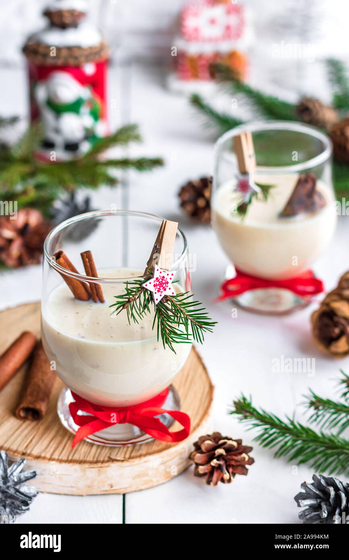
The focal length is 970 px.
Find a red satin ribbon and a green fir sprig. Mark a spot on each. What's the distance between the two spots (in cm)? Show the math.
Red satin ribbon: pixel (128, 416), depth ≈ 54.5 cm
Green fir sprig: pixel (166, 314), depth ≈ 48.9 cm
Gap in the image plane ≈ 6.3 cm
Depth gap = 54.5 − 48.9 = 5.6 cm
Total distance = √(gap in the image plane² + depth gap²) = √(6.3² + 5.6²) = 8.4 cm
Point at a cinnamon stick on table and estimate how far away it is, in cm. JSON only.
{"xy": [36, 387], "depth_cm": 57.5}
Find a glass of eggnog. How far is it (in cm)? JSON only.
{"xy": [102, 333], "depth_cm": 51.0}
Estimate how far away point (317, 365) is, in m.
0.63
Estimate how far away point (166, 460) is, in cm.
54.0
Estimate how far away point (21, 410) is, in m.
0.56
